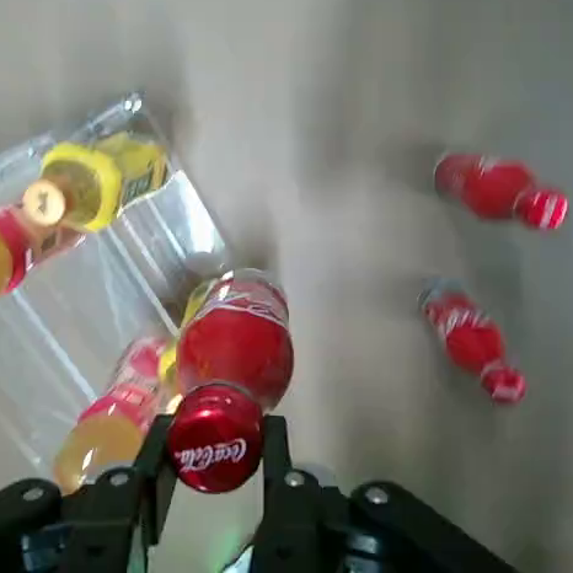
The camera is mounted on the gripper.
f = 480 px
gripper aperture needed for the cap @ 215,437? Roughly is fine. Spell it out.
One inch

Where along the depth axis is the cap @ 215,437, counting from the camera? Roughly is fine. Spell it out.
Five inches

